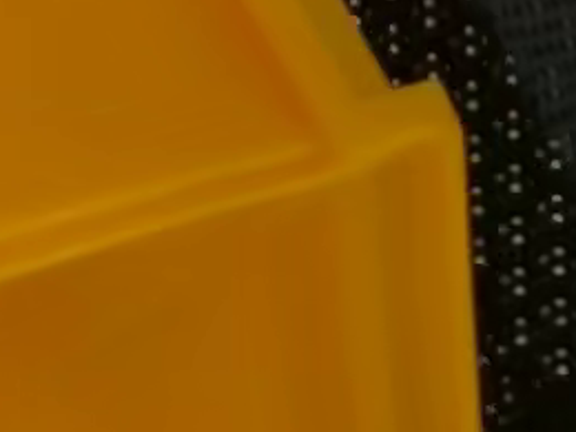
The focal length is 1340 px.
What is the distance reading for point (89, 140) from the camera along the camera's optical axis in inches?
4.45

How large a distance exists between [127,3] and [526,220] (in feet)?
0.214

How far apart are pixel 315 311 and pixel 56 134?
0.035 m

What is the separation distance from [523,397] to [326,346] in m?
0.041

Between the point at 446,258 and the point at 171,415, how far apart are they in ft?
0.117

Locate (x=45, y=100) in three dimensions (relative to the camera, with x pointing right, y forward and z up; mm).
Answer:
(-20, 112, 9)

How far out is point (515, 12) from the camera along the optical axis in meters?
0.171

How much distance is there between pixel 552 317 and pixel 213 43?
64mm

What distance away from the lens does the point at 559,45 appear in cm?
17.4

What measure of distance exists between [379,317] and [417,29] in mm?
46

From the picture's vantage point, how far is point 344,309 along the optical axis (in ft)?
0.441

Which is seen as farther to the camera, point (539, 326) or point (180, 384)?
point (539, 326)

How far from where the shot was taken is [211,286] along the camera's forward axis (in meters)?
0.137

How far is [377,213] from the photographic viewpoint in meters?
0.131

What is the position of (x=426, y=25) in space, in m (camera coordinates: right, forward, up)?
(0.017, 0.166, 0.023)

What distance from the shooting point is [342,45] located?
129mm

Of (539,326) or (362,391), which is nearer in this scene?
(362,391)

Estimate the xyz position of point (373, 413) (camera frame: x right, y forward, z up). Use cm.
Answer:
(0.9, 13.7, -2.0)

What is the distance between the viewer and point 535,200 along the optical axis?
0.164 m

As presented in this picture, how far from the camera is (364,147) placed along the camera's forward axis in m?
0.124

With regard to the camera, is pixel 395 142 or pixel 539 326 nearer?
pixel 395 142
